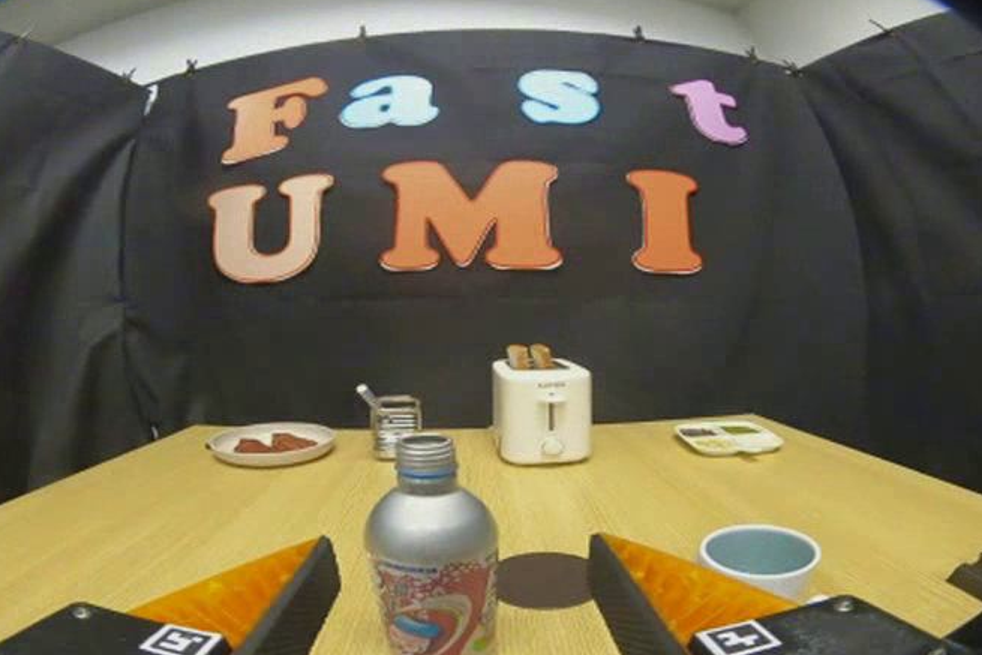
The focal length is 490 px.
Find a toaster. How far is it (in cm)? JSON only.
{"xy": [541, 411], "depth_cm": 62.6}
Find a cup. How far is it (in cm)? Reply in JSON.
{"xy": [760, 556], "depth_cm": 23.9}
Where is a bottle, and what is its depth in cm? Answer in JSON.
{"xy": [432, 559], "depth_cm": 21.5}
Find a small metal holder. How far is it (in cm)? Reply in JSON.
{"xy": [393, 420], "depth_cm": 69.0}
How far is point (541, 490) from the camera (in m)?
0.553
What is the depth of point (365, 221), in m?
0.877
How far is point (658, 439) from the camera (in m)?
0.757
